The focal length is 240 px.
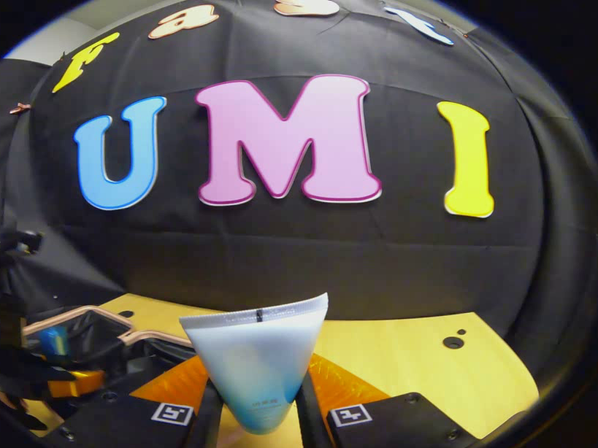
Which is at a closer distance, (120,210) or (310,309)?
(310,309)

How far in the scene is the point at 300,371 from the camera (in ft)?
0.273

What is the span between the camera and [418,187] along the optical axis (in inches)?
17.05

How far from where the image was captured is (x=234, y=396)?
0.074m

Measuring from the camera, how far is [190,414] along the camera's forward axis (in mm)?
48

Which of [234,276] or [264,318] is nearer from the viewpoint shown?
[264,318]

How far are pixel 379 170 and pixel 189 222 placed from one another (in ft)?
1.380

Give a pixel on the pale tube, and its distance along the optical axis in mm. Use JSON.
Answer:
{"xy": [258, 356], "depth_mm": 72}

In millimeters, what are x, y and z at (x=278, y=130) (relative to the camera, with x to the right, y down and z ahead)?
(-33, -206, 421)

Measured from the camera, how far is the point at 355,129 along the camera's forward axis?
41.5 cm

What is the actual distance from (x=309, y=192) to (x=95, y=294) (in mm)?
767

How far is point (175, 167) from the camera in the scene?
44.7 centimetres

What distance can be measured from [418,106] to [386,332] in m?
0.582

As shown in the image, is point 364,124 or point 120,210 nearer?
point 364,124

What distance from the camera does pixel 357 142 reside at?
42.0 cm

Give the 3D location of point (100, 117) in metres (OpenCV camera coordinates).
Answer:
(-0.504, -0.356, 0.389)

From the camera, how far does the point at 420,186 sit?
432 mm

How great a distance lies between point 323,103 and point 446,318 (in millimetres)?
657
